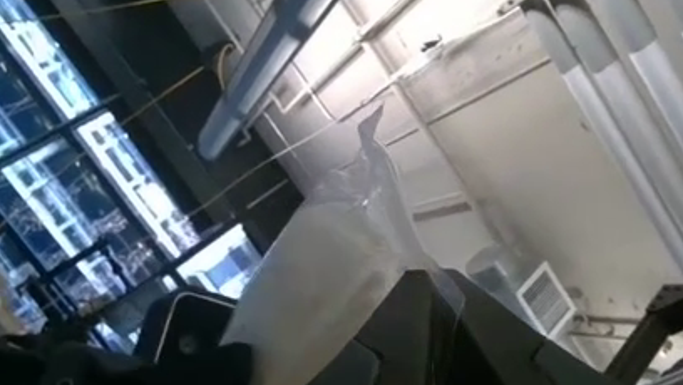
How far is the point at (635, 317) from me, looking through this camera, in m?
about 2.86 metres
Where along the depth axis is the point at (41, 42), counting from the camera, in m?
about 4.22 metres
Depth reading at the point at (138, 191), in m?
about 4.32 metres
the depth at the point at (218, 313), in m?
about 0.25 metres
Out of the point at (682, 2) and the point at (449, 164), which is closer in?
the point at (682, 2)
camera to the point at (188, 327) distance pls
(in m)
about 0.25 metres
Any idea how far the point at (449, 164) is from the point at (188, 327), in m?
about 3.22 metres
